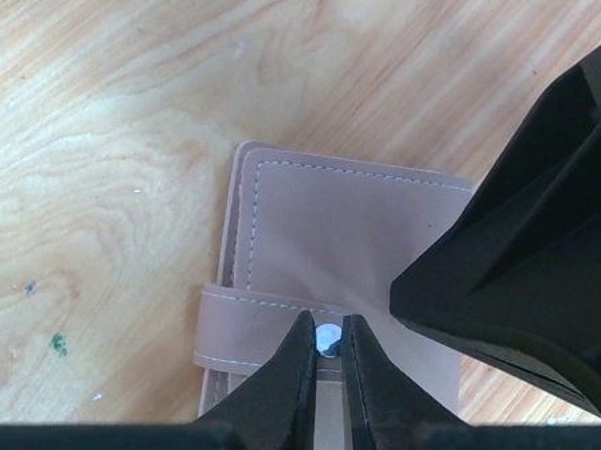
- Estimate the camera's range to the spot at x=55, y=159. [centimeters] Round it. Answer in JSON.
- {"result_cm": 16}
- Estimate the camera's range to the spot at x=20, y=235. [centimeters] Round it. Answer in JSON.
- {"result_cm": 15}
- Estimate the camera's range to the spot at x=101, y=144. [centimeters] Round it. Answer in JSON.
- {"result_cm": 16}
